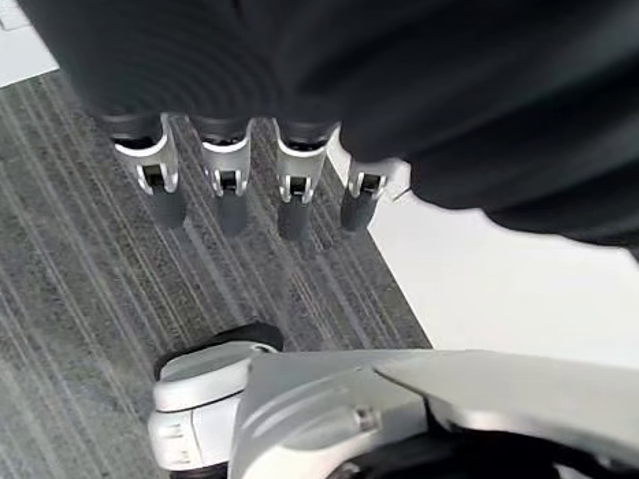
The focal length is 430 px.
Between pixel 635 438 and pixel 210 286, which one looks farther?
pixel 210 286

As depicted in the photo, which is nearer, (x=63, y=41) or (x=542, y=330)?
(x=63, y=41)

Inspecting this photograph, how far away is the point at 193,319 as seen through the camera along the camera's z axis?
599mm

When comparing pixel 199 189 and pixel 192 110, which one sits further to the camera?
pixel 199 189

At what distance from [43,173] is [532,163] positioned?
2.166ft

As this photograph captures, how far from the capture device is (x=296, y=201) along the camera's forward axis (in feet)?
0.593

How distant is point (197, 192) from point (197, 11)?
0.596 m

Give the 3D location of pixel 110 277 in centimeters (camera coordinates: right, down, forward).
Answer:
(-29.3, 5.3, 58.4)

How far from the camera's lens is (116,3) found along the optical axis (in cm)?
6.9

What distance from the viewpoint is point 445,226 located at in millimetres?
640

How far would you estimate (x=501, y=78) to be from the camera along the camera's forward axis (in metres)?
0.066

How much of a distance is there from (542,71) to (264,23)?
0.040 m

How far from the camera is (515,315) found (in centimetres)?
58.6

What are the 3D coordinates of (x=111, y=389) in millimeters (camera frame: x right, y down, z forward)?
(-287, 207, 557)

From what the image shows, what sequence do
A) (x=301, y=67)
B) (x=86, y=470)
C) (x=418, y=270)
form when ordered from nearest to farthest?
(x=301, y=67) → (x=86, y=470) → (x=418, y=270)

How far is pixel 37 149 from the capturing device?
59.0 cm

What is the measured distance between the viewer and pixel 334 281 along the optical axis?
669 millimetres

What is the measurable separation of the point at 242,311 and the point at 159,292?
0.122 meters

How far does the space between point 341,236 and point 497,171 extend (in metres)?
0.609

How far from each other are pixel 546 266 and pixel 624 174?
1.591ft

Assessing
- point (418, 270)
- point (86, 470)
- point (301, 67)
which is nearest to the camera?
point (301, 67)

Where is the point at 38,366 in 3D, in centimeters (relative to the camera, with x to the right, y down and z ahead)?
(-37.7, 16.9, 54.2)

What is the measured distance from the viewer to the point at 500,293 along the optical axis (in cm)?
59.7
